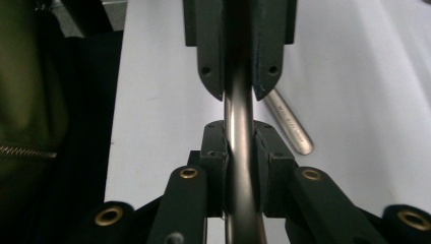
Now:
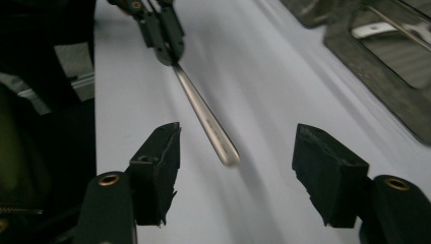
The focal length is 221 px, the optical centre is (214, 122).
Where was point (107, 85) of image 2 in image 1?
[141, 25]
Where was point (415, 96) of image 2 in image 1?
out of view
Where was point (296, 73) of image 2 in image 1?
[388, 71]
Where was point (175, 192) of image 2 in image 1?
hidden
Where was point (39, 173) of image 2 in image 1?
[55, 111]
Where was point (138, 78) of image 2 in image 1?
[180, 25]
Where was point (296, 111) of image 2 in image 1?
[373, 125]
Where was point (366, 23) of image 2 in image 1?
out of view
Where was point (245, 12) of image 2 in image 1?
out of view
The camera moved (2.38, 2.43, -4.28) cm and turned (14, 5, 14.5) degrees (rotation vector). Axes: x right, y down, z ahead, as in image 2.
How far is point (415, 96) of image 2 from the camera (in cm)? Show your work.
Match in image 1: out of view, so can't triangulate
Estimated depth ≈ 16.3 cm
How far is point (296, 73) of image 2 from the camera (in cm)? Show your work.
Match in image 1: (388, 71)
Lens distortion: small
With the camera's turn undone = (388, 71) rotated by (-14, -5, -14.5) degrees = (342, 91)
Parallax in x = 342 - 296 = 46 px
Pixels from centre = 342 - 214 = 128 px
Depth = (focal length × move right - pixels from centre × move ahead) / parallax = (221 × 2.38 - 128 × (-4.28)) / 46 = (525.98 - (-547.84)) / 46 = 1073.82 / 46 = 23.3 cm
